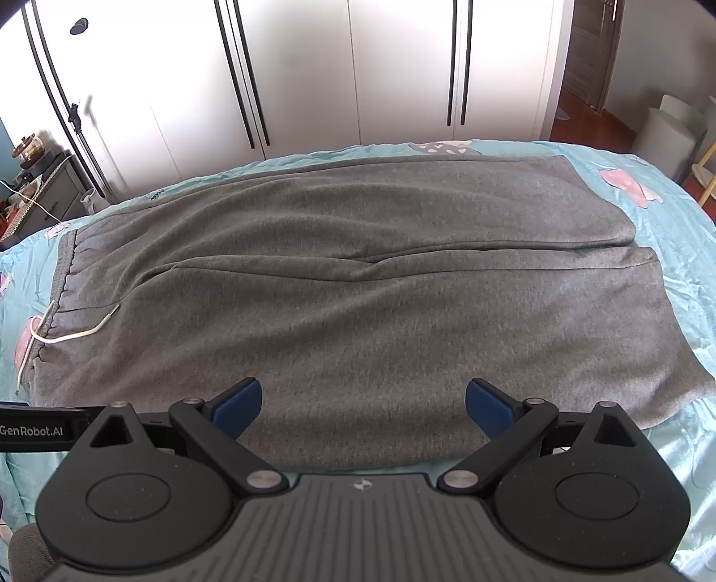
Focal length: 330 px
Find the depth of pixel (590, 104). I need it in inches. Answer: around 73.4 in
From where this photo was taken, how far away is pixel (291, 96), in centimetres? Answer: around 119.3 cm
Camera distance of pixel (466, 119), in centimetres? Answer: around 129.1 cm
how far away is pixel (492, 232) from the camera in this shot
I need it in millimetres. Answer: around 369 mm
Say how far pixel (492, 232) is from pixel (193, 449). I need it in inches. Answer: around 14.9 in
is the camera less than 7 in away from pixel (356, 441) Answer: no
